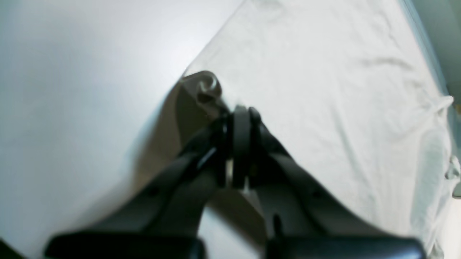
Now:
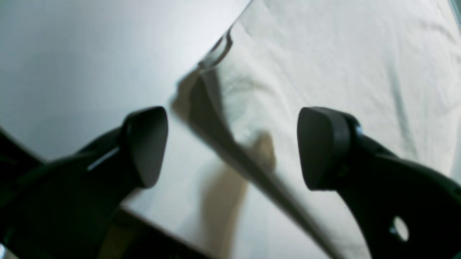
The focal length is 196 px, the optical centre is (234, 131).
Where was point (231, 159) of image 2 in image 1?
hidden
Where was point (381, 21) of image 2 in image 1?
[323, 66]
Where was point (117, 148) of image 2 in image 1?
on the gripper
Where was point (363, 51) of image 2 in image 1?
[306, 95]
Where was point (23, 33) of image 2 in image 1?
out of view
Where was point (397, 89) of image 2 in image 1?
[343, 125]
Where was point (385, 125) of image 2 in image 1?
[333, 161]
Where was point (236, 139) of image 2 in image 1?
hidden
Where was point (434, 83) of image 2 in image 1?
[381, 114]
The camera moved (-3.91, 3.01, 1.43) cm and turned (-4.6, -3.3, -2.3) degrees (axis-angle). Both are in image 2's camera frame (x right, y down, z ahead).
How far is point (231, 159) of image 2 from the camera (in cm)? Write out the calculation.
Same point in image 1: hidden, so can't triangulate
Depth ≈ 13.9 cm
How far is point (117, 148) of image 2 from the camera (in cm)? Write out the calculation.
Same point in image 1: it moves with the camera, so can't triangulate
Depth ≈ 6.6 cm
